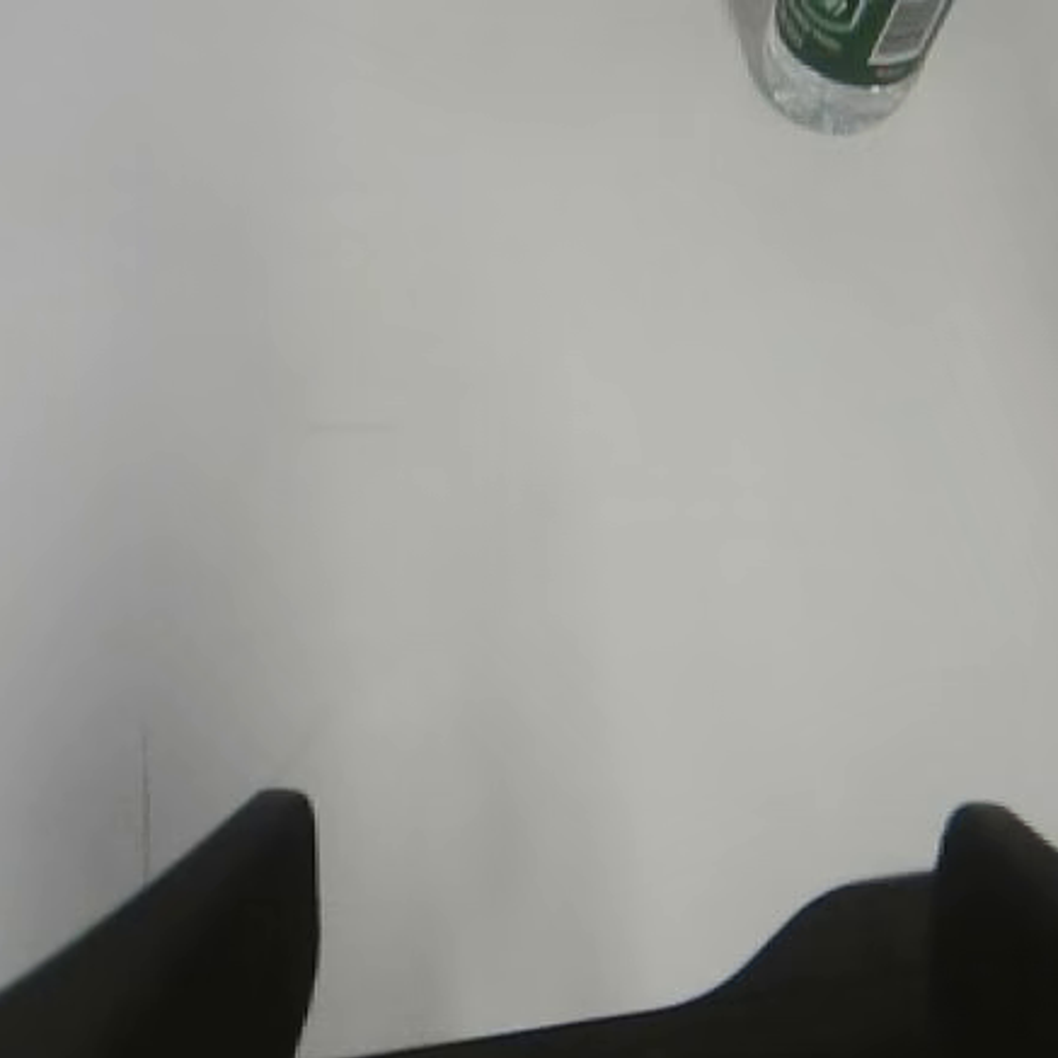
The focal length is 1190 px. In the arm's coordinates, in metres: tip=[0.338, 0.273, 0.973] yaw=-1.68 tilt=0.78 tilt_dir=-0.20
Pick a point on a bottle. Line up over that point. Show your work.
Bottle: pixel (841, 59)
Going straight down, the gripper lands at: (549, 979)
Offset right in the image ≈ 0.089 m
Offset up in the image ≈ 0.300 m
Image right, in the arm's axes = (cos(yaw), sin(yaw)) = (cos(-1.68), sin(-1.68)) = (-0.109, -0.994)
Image up, in the arm's axes = (-sin(yaw), cos(yaw)) = (0.994, -0.109)
Move = offset right · image right + offset up · image up = 0.089 · (-0.109, -0.994) + 0.300 · (0.994, -0.109) = (0.288, -0.121) m
Target = tip + move = (0.338, 0.273) + (0.288, -0.121) = (0.626, 0.152) m
Distance to move = √(0.288² + (-0.121)²) = 0.312 m
Lined up to begin with (within 0.02 m)? 0.312 ≥ 0.02, so no
